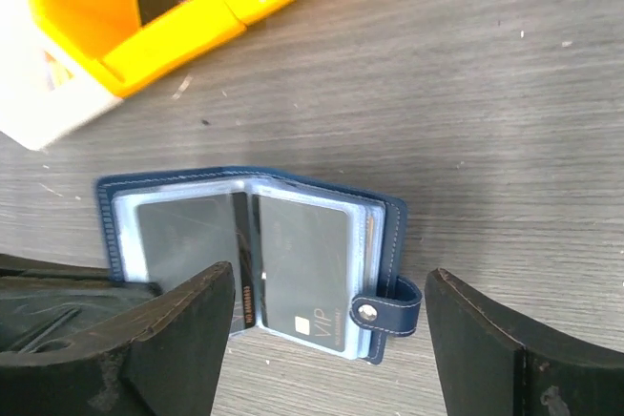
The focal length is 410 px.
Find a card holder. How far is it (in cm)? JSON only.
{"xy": [308, 234], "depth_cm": 20.3}
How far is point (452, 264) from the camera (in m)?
0.23
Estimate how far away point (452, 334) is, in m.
0.12
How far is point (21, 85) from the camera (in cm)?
34.5
